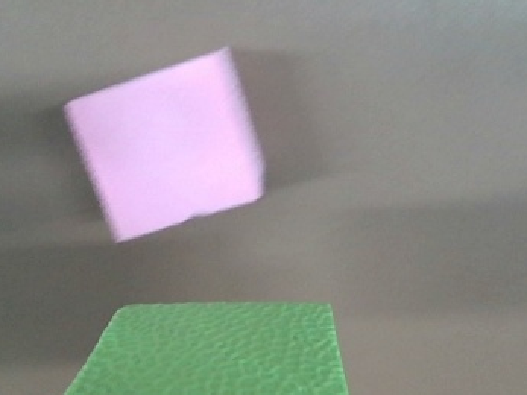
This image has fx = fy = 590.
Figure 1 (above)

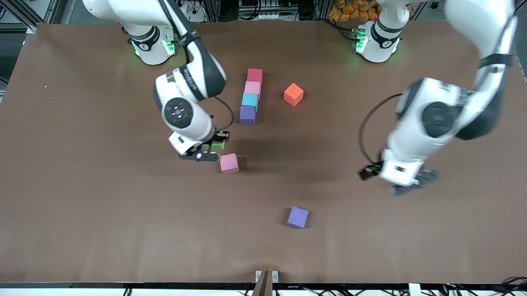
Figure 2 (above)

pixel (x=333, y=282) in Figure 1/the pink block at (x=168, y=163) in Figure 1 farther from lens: Pixel (x=333, y=282) in Figure 1.
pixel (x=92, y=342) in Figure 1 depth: 0.321 metres.
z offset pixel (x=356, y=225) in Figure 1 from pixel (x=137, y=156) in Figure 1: 0.071 metres.
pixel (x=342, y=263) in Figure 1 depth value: 0.307 metres.
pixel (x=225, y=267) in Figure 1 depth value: 0.308 metres.
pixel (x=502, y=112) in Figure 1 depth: 0.285 metres.
